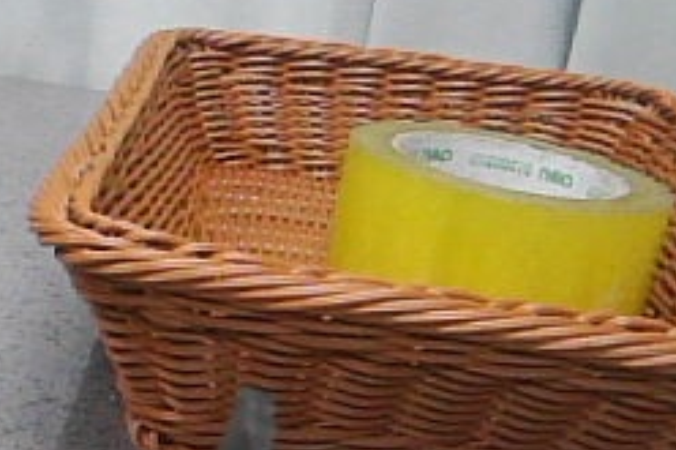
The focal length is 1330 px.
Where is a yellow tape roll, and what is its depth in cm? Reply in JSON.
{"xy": [451, 205], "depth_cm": 41.6}
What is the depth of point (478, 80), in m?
0.614
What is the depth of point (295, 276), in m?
0.306
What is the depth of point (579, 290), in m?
0.420
